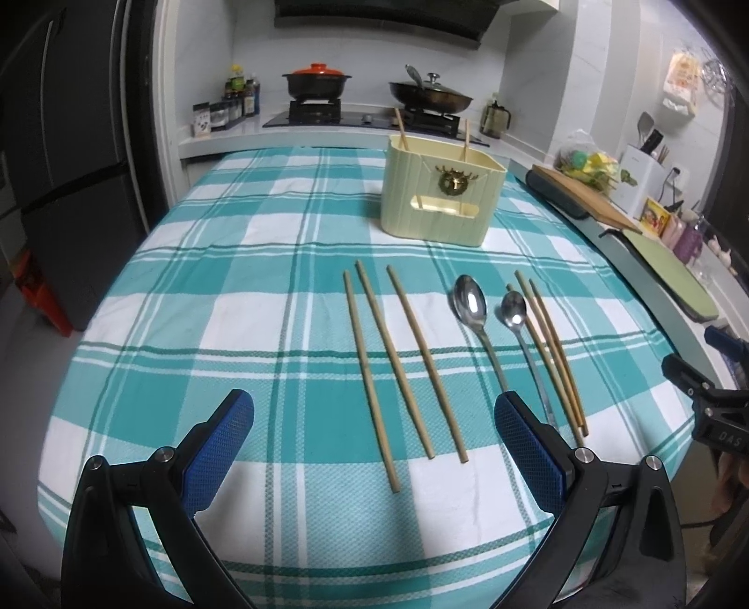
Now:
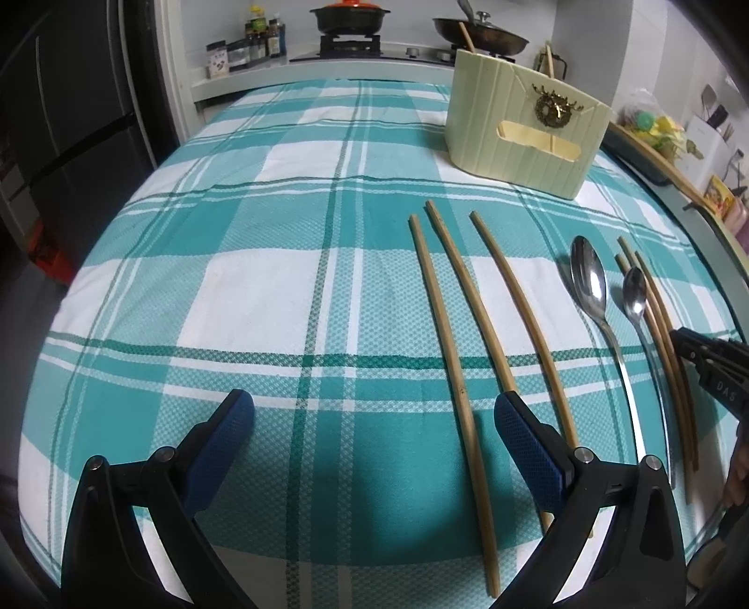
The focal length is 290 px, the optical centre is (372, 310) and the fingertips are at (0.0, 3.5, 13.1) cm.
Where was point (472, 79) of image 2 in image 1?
[393, 166]
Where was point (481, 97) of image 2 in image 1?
[399, 179]
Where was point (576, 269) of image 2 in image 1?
[458, 298]
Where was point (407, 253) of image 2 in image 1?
[340, 295]
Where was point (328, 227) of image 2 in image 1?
[292, 279]
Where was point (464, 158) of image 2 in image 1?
[389, 224]
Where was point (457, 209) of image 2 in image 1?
[378, 264]
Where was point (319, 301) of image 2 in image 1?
[286, 323]
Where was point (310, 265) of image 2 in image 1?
[280, 303]
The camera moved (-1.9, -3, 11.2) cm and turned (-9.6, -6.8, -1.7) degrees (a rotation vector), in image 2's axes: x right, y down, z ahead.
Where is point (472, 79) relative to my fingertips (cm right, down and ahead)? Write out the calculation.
Match in image 1: (393, 166)
Lens distortion: too large to triangulate
Depth: about 18.7 cm
Right of the camera: about 9.0 cm
Down from the camera: about -20.7 cm
Offset = (right, down, depth) - fingertips = (9.0, -20.7, 18.7) - (0.0, 3.5, 13.1) = (9.0, -24.2, 5.6) cm
Between the fingers? no
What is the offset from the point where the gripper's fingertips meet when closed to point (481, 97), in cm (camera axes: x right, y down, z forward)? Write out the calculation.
Match in image 1: (399, 179)
Lens distortion: too large to triangulate
Depth: about 19.1 cm
Right of the camera: about 9.7 cm
Down from the camera: about -18.8 cm
Offset = (right, down, depth) - fingertips = (9.7, -18.8, 19.1) - (0.0, 3.5, 13.1) = (9.7, -22.3, 6.0) cm
Between the fingers? no
